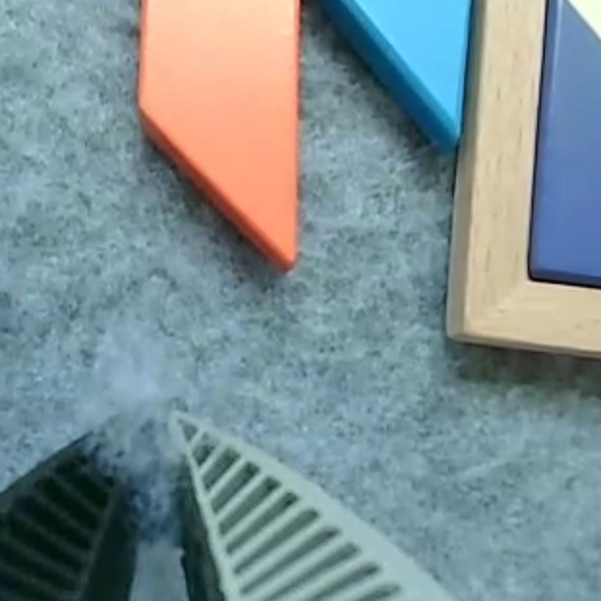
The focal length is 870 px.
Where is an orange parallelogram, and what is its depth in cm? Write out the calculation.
Location: (221, 43)
Opposite edges: (138, 49), (300, 49)
Size in pixels = 300 − 138 = 162 px
Real size ≈ 2.5 cm
Depth = focal length × real size / size in pixels = 870 × 2.5 / 162 = 13.4 cm
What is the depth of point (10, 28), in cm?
14.5
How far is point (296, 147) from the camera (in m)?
0.13
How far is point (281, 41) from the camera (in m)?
0.14
